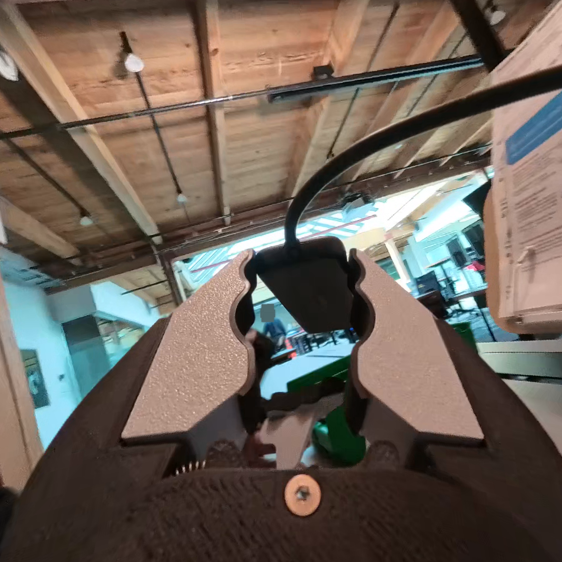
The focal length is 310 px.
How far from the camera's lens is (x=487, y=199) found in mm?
457

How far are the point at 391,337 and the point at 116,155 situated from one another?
4237mm

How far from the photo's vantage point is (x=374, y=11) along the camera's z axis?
2.90m

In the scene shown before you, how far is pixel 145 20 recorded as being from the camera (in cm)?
239.4

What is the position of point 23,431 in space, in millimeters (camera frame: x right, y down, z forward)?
(-616, 365, 800)

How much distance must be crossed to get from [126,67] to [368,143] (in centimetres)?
338.4

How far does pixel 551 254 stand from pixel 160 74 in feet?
11.07

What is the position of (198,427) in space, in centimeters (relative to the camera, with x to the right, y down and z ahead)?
(-1.6, 3.0, 6.5)

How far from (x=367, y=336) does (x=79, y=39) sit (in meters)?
3.28

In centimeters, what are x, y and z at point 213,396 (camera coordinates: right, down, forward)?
(-1.5, 2.6, 7.0)

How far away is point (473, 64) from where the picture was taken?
337.6 cm

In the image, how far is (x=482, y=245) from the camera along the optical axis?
8.546ft

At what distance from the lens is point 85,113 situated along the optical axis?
9.603 feet

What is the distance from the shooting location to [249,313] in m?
0.11

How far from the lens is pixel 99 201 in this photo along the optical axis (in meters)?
4.31

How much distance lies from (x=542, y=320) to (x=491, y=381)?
13.41 inches

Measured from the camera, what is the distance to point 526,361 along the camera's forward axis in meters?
0.50

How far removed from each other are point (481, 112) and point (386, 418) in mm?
84
